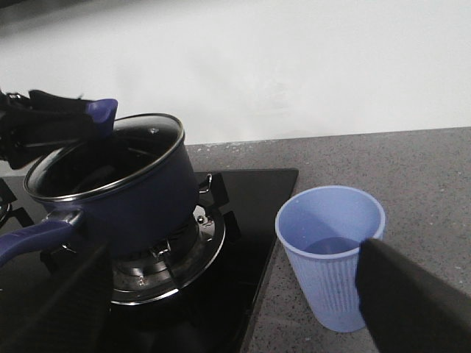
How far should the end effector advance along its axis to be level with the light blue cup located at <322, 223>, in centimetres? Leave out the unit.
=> 18.0
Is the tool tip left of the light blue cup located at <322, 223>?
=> yes
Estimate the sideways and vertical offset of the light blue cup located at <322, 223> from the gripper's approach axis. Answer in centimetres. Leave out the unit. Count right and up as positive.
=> [7.6, -8.6]
